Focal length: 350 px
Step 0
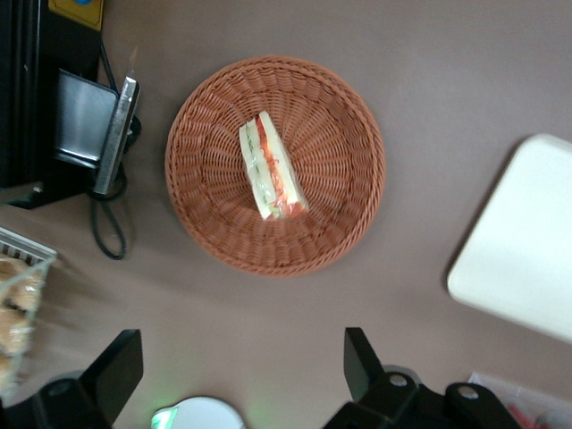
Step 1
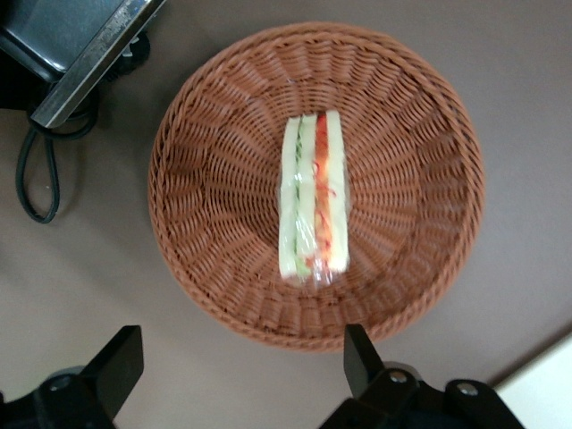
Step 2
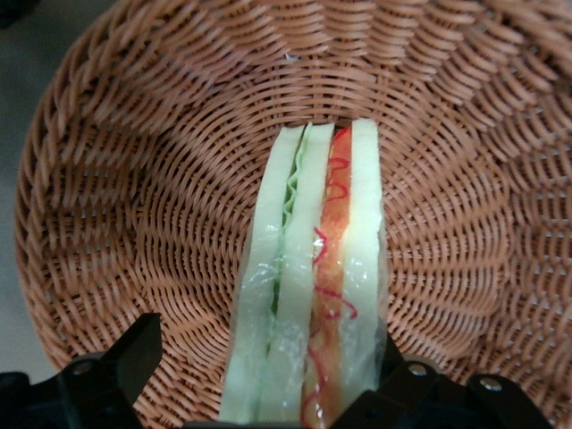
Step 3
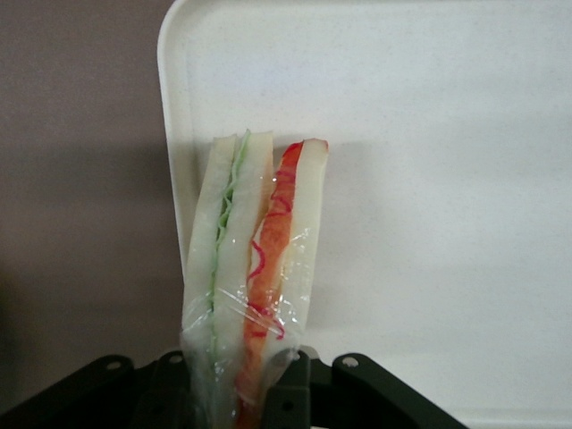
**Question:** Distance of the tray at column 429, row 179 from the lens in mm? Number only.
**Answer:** 187

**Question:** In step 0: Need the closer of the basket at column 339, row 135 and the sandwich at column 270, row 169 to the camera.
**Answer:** sandwich

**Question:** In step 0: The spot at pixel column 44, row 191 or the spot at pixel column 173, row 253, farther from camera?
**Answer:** spot at pixel column 173, row 253

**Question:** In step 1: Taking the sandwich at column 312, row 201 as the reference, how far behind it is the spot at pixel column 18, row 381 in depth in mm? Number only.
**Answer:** 180

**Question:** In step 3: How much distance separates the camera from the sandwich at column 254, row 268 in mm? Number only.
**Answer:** 114

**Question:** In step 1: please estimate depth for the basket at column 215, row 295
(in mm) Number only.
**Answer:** 344

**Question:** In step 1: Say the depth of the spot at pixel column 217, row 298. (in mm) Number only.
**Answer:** 343

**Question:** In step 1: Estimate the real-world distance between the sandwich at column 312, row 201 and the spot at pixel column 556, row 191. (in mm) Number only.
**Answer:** 260

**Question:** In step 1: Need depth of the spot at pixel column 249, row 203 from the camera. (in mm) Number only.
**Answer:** 352

